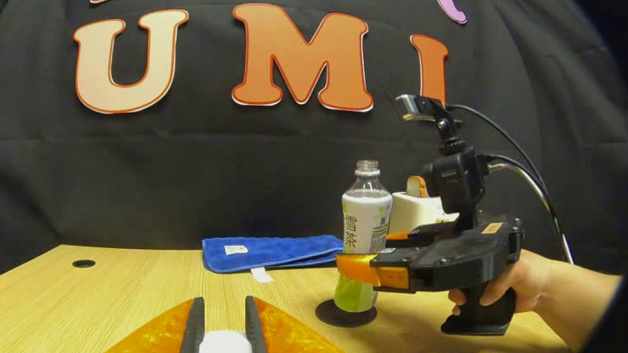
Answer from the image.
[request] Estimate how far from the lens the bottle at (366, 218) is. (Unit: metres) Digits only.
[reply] 0.307
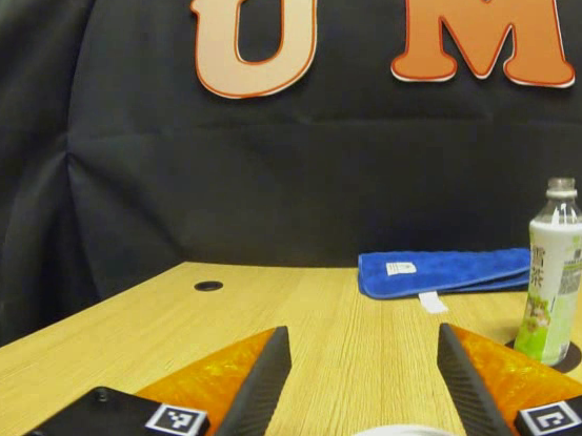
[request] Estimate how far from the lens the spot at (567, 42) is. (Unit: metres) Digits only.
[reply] 0.388
